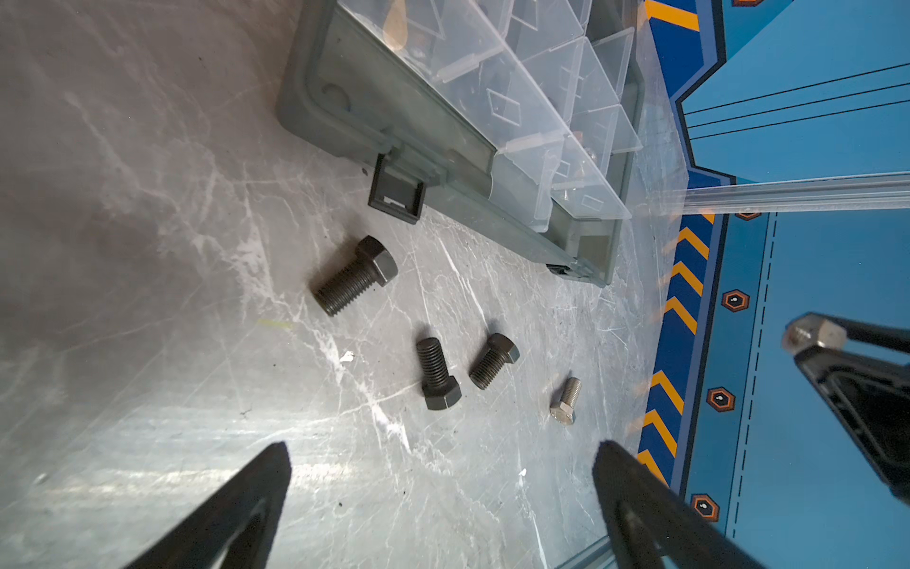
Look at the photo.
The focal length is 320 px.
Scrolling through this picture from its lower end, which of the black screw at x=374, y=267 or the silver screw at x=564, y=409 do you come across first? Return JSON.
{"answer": "the silver screw"}
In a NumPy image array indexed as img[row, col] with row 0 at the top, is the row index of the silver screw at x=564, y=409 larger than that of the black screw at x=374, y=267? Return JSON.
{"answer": "yes"}
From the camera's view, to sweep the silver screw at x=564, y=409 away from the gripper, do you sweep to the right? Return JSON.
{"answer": "yes"}
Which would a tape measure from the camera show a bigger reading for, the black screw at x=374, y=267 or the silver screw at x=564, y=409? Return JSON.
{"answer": "the silver screw"}
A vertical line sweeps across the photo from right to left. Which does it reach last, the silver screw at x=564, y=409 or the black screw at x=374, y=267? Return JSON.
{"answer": "the black screw"}
